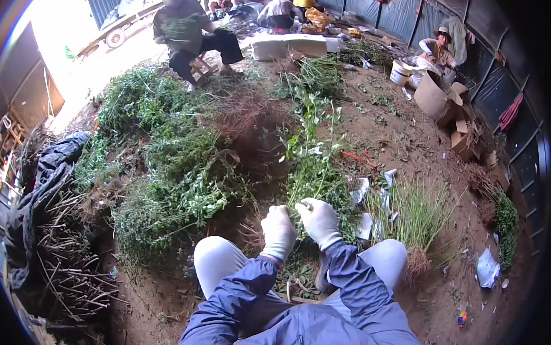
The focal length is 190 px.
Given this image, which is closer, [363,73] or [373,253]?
[373,253]

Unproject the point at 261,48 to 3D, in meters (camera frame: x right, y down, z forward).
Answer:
(-0.130, -1.287, 1.614)

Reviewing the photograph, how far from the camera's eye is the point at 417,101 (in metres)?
1.780

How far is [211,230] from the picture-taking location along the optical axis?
859 millimetres

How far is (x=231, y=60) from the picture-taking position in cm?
153.7

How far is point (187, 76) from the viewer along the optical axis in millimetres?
1326

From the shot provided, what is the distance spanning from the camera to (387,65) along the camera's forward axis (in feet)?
6.423

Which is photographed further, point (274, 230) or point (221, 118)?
point (221, 118)

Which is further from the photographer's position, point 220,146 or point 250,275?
point 220,146

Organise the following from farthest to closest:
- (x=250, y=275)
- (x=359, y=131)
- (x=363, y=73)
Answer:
(x=363, y=73)
(x=359, y=131)
(x=250, y=275)

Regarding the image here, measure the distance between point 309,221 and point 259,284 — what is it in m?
0.195

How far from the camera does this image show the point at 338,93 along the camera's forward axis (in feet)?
5.060

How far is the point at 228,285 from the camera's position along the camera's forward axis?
1.217 feet

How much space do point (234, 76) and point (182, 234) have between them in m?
1.486

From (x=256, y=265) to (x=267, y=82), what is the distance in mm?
1628

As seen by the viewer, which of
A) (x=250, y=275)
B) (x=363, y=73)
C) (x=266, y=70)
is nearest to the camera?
(x=250, y=275)

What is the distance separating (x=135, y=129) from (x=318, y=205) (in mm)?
1613

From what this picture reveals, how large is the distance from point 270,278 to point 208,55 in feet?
8.534

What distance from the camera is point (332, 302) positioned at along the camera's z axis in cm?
45.1

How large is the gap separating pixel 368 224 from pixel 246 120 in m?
0.897

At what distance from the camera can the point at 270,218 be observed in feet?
1.662

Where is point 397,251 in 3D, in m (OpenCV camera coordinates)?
(0.357, 0.223, 0.413)

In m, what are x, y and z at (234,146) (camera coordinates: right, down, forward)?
(-0.212, -0.136, 0.951)
